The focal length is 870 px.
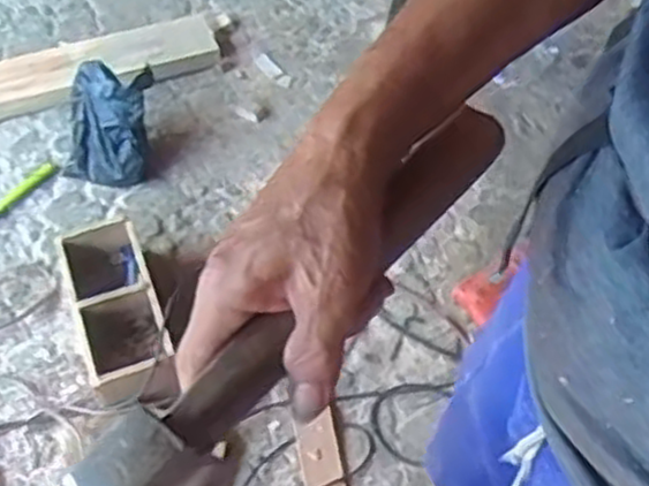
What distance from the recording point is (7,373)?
4.499 ft

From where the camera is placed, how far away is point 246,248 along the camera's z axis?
1.256ft

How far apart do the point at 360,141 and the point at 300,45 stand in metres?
1.508

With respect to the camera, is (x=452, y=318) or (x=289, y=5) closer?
(x=452, y=318)

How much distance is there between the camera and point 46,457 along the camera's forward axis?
129.6 centimetres

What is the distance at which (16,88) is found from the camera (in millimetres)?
1708

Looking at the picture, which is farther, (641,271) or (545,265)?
(545,265)

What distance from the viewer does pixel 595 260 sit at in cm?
39.4

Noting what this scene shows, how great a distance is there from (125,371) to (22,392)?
20.6cm

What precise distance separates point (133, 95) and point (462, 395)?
38.61 inches

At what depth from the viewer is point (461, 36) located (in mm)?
397

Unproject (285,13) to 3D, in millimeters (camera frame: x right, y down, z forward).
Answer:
(-84, -496, 1902)

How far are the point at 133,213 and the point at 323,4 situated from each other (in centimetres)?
67.6

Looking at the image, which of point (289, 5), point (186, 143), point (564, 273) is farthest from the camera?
point (289, 5)

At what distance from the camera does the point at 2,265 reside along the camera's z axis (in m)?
1.497

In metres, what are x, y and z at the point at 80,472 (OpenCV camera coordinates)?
(-0.101, 0.095, 0.358)

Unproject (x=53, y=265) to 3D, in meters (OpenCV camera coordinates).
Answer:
(-0.463, 0.039, 1.501)

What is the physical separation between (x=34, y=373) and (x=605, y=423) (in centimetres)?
113.4

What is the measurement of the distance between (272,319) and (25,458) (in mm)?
1034

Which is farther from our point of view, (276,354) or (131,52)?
(131,52)

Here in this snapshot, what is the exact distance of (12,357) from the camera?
139.0cm

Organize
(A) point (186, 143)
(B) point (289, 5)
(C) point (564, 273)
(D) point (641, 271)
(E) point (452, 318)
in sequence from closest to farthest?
1. (D) point (641, 271)
2. (C) point (564, 273)
3. (E) point (452, 318)
4. (A) point (186, 143)
5. (B) point (289, 5)

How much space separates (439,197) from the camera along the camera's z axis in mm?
445
